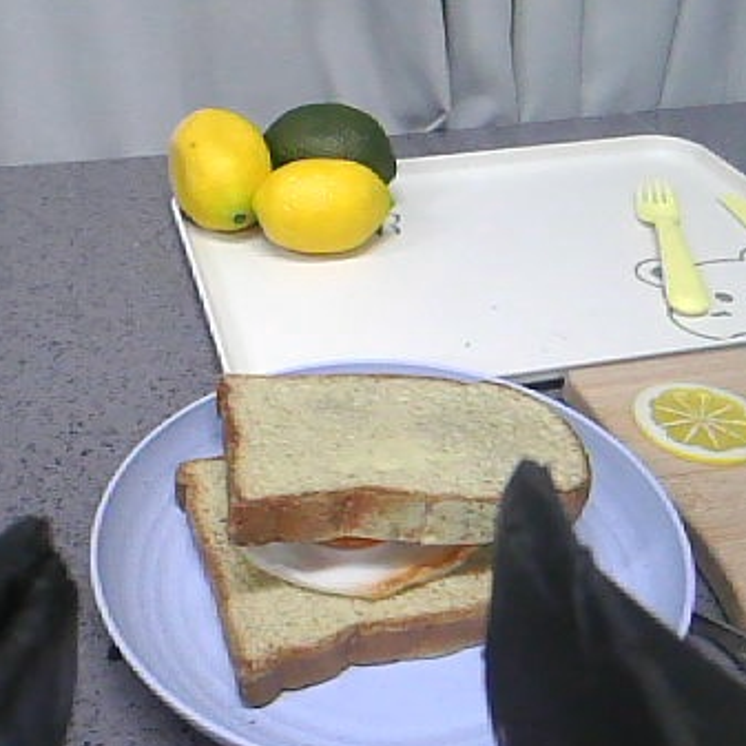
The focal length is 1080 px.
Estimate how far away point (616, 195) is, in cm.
73.6
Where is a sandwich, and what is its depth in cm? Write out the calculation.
Position in the image: (342, 514)
Endpoints: (200, 552), (582, 446)
Apparent span = sqrt((582 - 200)^2 + (552 - 446)^2) = 396 px
Actual span ≈ 15.4 cm
Distance from the camera = focal length * actual span / apparent span = 1080 * 15.4 / 396 = 42.0 cm
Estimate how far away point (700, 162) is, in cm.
77.0
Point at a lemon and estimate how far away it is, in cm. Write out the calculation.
Position in the image: (220, 160)
Endpoints: (220, 109), (220, 229)
Apparent span = 229 - 109 = 120 px
Actual span ≈ 7.4 cm
Distance from the camera = focal length * actual span / apparent span = 1080 * 7.4 / 120 = 66.6 cm
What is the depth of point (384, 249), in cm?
67.9
